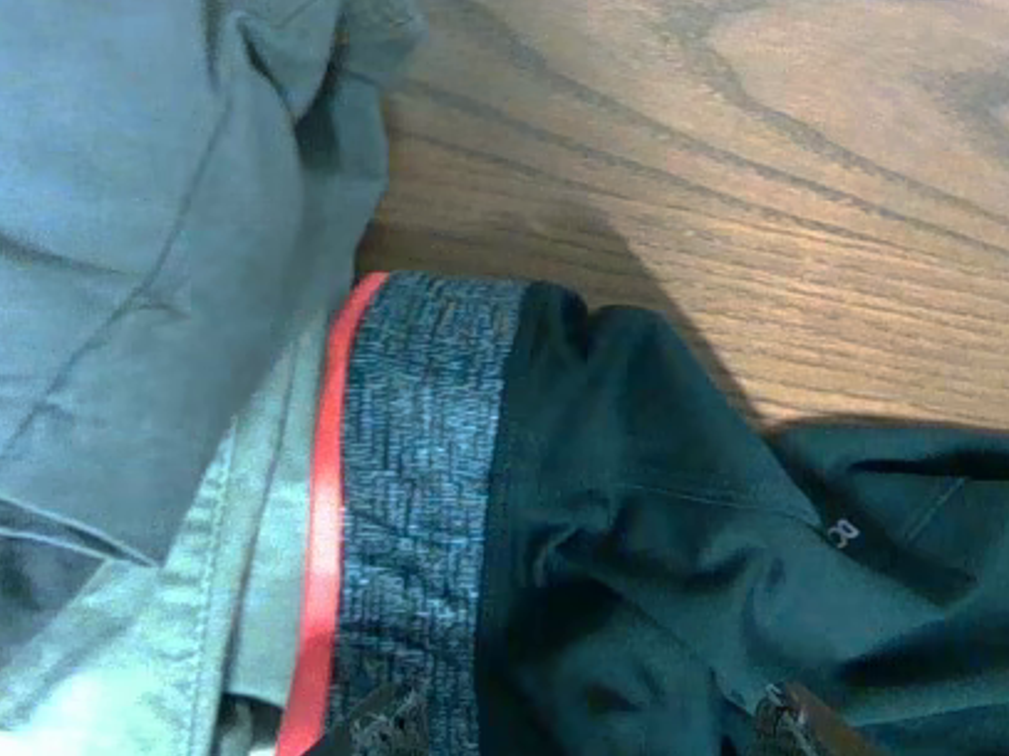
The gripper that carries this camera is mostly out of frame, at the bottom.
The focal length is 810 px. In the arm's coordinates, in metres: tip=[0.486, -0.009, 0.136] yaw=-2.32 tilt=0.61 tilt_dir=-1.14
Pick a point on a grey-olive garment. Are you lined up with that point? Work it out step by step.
Grey-olive garment: at (88, 162)
Where the gripper would land if it went straight down: (469, 612)
Gap right in the picture ~ -0.080 m
Gap up in the picture ~ 0.091 m
Picture right, in the arm's axes = (cos(yaw), sin(yaw)) = (cos(-2.32), sin(-2.32)) = (-0.681, -0.732)
Picture up, in the arm's axes = (-sin(yaw), cos(yaw)) = (0.732, -0.681)
Move = gap right * picture right + gap up * picture up = -0.080 * (-0.681, -0.732) + 0.091 * (0.732, -0.681) = (0.121, -0.003) m
Goal = tip + move = (0.486, -0.009) + (0.121, -0.003) = (0.607, -0.012) m
Length of the move = sqrt(0.121**2 + (-0.003)**2) = 0.121 m
Lined up (within 0.02 m)? 0.121 >= 0.02, so no
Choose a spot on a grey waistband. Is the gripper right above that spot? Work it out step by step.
Grey waistband: at (435, 330)
Where the gripper would land if it went straight down: (469, 612)
Gap right in the picture ~ -0.012 m
Gap up in the picture ~ 0.071 m
Picture right, in the arm's axes = (cos(yaw), sin(yaw)) = (cos(-2.32), sin(-2.32)) = (-0.681, -0.732)
Picture up, in the arm's axes = (-sin(yaw), cos(yaw)) = (0.732, -0.681)
Move = gap right * picture right + gap up * picture up = -0.012 * (-0.681, -0.732) + 0.071 * (0.732, -0.681) = (0.060, -0.040) m
Goal = tip + move = (0.486, -0.009) + (0.060, -0.040) = (0.546, -0.049) m
Length of the move = sqrt(0.060**2 + (-0.040)**2) = 0.072 m
Lined up (within 0.02 m)? 0.072 >= 0.02, so no
